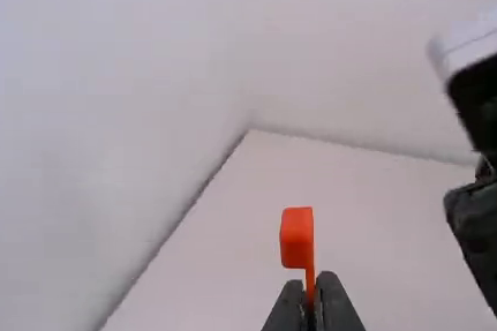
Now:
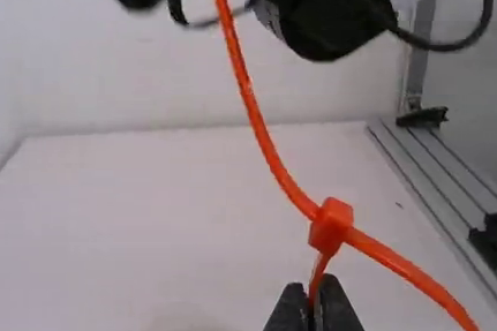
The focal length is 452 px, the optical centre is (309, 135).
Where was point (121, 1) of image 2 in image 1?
moved
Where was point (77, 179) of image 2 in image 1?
[288, 180]
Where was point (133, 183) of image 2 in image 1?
[331, 195]
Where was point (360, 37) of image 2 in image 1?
moved
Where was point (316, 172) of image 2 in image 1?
hidden
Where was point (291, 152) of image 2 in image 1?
hidden
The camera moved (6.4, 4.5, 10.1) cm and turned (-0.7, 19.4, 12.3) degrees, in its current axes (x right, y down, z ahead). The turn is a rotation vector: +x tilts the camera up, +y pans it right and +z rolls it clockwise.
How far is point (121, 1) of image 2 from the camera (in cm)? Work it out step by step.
In image 1: it moved, so can't triangulate
Depth ≈ 16.6 cm
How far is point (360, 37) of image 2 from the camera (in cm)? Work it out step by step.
In image 1: it moved, so can't triangulate
Depth ≈ 25.3 cm
